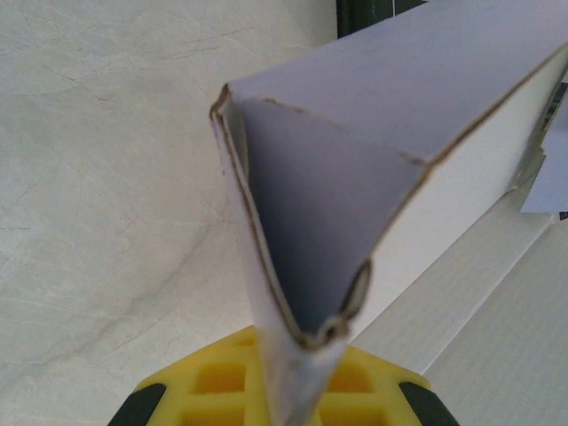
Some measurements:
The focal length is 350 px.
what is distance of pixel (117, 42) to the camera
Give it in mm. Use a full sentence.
In this image, the depth of pixel (117, 42) is roughly 201 millimeters.
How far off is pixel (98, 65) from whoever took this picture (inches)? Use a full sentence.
Looking through the camera, pixel (98, 65) is about 8 inches away.
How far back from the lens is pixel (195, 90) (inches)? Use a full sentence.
The distance between the lens and pixel (195, 90) is 8 inches.
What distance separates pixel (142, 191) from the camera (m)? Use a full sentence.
From where the picture was taken, pixel (142, 191) is about 0.20 meters away.
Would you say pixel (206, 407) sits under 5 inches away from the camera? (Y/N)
Y
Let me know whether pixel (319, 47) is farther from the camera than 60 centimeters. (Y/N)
N
